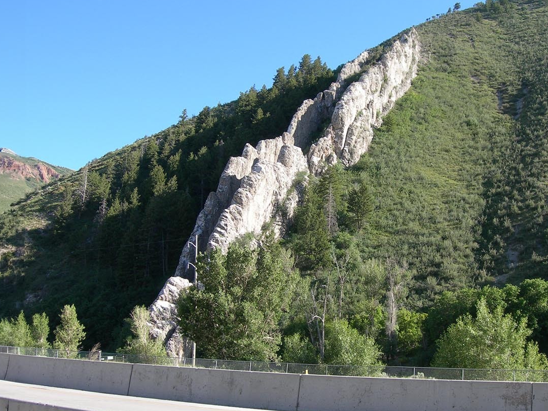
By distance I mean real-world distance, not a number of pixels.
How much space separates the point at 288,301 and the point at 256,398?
25.1 metres

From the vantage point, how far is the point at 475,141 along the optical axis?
246 ft

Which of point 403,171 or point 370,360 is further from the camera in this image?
point 403,171

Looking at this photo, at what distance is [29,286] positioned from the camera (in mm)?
66367

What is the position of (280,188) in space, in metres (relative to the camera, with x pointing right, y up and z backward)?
(0.71, 1.88, -61.31)

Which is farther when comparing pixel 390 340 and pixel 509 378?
pixel 390 340

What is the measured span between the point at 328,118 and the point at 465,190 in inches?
863

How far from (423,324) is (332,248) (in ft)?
47.4

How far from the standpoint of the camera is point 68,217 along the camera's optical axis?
77.5m

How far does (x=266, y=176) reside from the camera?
58.8 meters

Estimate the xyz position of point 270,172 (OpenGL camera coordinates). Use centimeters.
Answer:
(-28, 353, -6006)

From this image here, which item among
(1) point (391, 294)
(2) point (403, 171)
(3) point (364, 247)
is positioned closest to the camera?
(1) point (391, 294)

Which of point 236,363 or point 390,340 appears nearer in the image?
point 236,363

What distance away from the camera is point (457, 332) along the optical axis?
35.2m

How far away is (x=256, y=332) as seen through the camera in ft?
111

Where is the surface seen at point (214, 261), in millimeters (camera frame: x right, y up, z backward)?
(-3703, -3516, -35539)

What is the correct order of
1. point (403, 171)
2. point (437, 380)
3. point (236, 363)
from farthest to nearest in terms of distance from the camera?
1. point (403, 171)
2. point (236, 363)
3. point (437, 380)

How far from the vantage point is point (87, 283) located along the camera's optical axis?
6352cm

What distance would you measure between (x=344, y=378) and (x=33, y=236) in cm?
6921

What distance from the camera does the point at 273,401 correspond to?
1577cm

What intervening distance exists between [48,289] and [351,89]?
1765 inches

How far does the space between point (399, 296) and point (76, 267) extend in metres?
39.5

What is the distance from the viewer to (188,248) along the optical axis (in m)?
54.1
